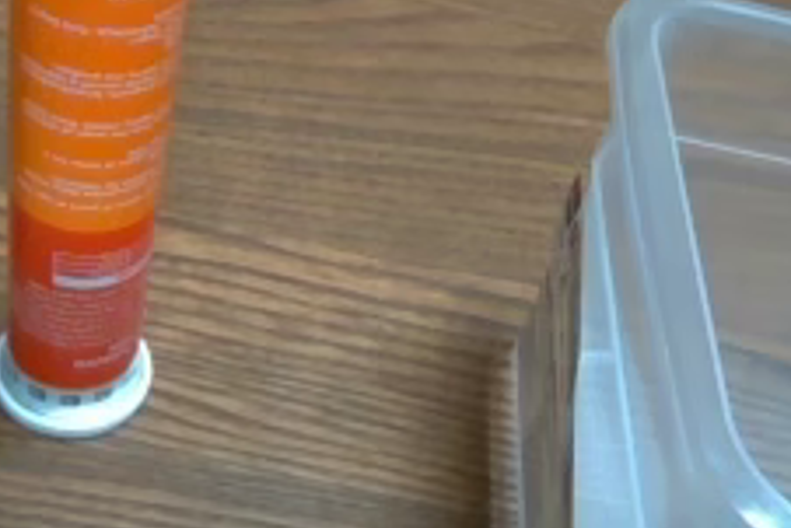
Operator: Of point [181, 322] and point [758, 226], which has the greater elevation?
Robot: Point [758, 226].
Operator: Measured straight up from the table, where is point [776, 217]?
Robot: 5.5cm.
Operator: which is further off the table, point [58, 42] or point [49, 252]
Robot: Point [58, 42].
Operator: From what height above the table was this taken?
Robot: 21.3cm.
